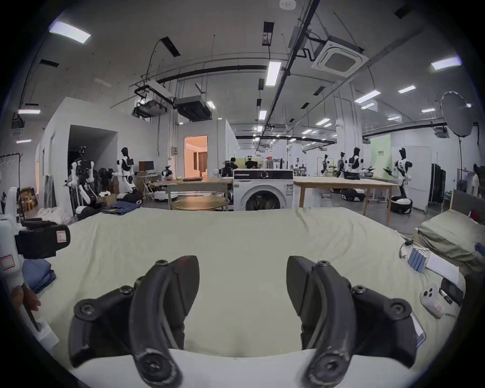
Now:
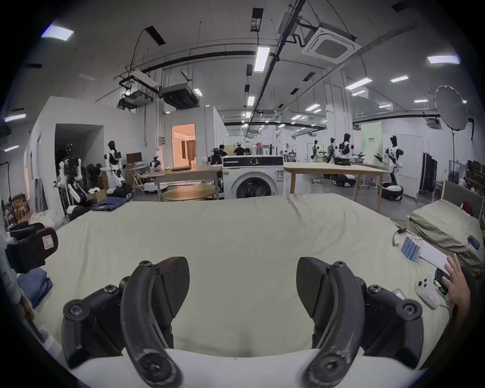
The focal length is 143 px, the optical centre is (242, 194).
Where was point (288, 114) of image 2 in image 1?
[299, 128]
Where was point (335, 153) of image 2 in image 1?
[344, 167]
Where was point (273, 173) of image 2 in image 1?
[283, 186]
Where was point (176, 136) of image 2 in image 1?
[188, 147]
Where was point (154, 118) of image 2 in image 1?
[167, 128]
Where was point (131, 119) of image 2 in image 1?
[145, 127]
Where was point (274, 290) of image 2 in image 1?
[278, 298]
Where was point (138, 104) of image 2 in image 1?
[153, 114]
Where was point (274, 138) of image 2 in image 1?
[284, 152]
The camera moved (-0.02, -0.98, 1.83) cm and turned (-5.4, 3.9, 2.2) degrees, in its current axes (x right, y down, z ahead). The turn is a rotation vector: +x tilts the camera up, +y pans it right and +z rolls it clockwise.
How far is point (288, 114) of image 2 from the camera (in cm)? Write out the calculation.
Match in image 1: (299, 128)
Lens distortion: too large to triangulate
Depth ~ 737.7 cm
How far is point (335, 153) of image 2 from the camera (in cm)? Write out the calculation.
Match in image 1: (344, 167)
Lens distortion: too large to triangulate
Depth ~ 435.2 cm
